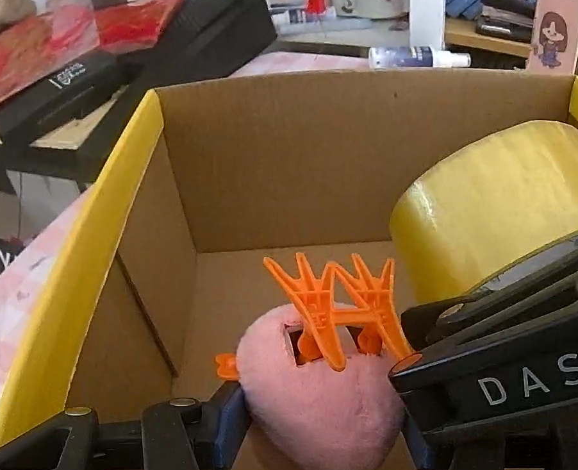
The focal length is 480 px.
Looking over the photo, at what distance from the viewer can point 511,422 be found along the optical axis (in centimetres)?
7.3

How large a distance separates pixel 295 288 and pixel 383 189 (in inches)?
6.36

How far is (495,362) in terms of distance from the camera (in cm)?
7.2

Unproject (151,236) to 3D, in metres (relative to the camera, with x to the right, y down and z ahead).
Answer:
(-0.065, 0.000, 0.220)

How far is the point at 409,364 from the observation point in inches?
3.53

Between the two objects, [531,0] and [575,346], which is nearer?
[575,346]

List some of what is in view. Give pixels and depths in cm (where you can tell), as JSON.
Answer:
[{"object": "small spray bottle", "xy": [414, 57]}, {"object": "open cardboard box", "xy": [298, 168], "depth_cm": 26.6}, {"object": "tape roll", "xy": [504, 220], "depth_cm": 13.0}, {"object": "pink plush pouch", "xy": [324, 411], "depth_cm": 10.8}]

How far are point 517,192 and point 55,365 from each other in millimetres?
145

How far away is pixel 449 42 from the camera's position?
0.525 metres

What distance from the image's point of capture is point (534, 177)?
13.1 cm

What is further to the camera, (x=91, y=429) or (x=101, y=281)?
(x=101, y=281)

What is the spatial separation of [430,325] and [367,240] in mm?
165

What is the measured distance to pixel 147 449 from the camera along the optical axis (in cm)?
7.9

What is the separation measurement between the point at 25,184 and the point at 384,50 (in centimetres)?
110.7

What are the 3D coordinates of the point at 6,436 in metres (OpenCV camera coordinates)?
(-0.071, 0.048, 0.096)

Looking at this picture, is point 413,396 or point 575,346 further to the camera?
point 413,396

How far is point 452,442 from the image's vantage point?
3.35 inches

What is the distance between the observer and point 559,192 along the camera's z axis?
126 millimetres
